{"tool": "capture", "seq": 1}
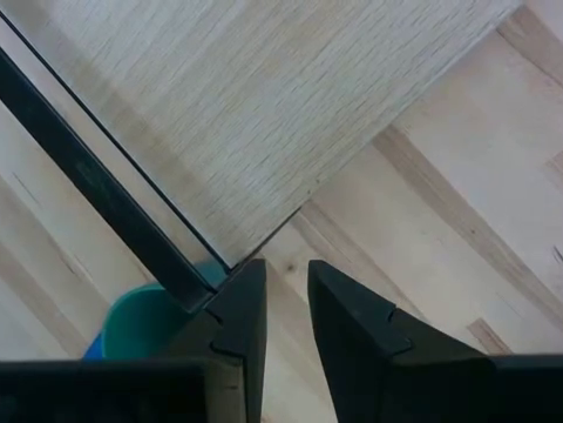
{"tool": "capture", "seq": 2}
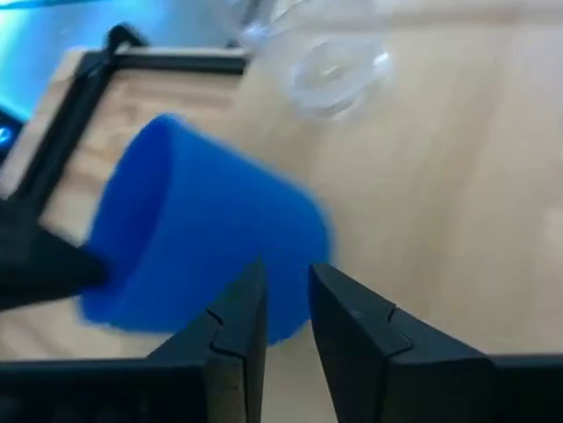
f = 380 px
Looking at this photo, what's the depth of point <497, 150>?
~0.193m

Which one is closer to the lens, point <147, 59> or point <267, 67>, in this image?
point <267, 67>

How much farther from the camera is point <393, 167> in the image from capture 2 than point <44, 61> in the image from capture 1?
0.072m

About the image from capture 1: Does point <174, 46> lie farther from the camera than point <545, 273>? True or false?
false

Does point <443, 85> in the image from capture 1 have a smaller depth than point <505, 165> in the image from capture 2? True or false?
false

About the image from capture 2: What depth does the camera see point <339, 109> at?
~0.240m

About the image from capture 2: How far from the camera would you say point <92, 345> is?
~0.447m

